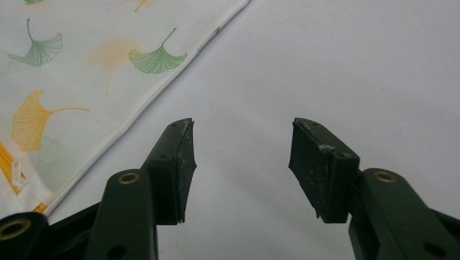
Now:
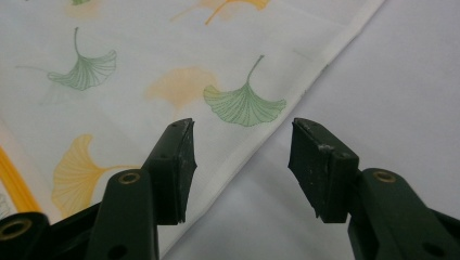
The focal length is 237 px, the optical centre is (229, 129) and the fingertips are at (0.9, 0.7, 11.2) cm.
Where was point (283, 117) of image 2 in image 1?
[185, 64]
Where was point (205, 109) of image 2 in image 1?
[130, 67]
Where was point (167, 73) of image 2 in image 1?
[103, 46]
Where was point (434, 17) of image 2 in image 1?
out of view
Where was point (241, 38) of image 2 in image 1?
[160, 17]
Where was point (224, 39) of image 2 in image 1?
[147, 19]
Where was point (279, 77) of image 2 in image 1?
[185, 40]
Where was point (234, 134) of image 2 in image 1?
[149, 80]
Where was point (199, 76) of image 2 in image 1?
[126, 44]
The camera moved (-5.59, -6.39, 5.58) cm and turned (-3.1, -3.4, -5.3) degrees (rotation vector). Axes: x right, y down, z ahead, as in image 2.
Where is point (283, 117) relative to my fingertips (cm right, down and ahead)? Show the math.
In image 1: (185, 64)
Lens distortion: small
Without the rotation = (185, 64) rotated by (3.1, 3.4, 5.3) degrees = (206, 47)
Parallax in x = 206 - 283 = -77 px
Pixels from centre = 206 - 229 = -23 px
Depth = (focal length · move right - pixels from centre · move ahead) / parallax = (237 · (-5.59) - (-23) · 5.58) / (-77) = (-1324.83 - (-128.34)) / (-77) = -1196.49 / (-77) = 15.5 cm
Right of the camera = (x - centre x) · depth / focal length = (283 - 229) · 15.5 / 237 = 3.5 cm
Down from the camera = (y - centre y) · depth / focal length = (117 - 129) · 15.5 / 237 = -0.8 cm
Offset = (right, down, depth) - fingertips = (3.5, -0.8, 15.5) - (0.9, 0.7, 11.2) = (2.6, -1.5, 4.3) cm
Would closing now pinch that exact spot? no
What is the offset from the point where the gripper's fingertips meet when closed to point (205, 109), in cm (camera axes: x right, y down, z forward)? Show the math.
In image 1: (130, 67)
Lens distortion: small
Without the rotation = (130, 67) rotated by (3.1, 3.4, 5.3) degrees = (151, 46)
Parallax in y = 46 - 109 = -63 px
Pixels from centre = 46 - 129 = -83 px
Depth = (focal length · move down - pixels from centre · move ahead) / parallax = (237 · (-6.39) - (-83) · 5.58) / (-63) = (-1514.43 - (-463.14)) / (-63) = -1051.29 / (-63) = 16.7 cm
Right of the camera = (x - centre x) · depth / focal length = (205 - 229) · 16.7 / 237 = -1.7 cm
Down from the camera = (y - centre y) · depth / focal length = (109 - 129) · 16.7 / 237 = -1.4 cm
Offset = (right, down, depth) - fingertips = (-1.7, -1.4, 16.7) - (0.9, 0.7, 11.2) = (-2.6, -2.1, 5.5) cm
Would closing now pinch that exact spot? no
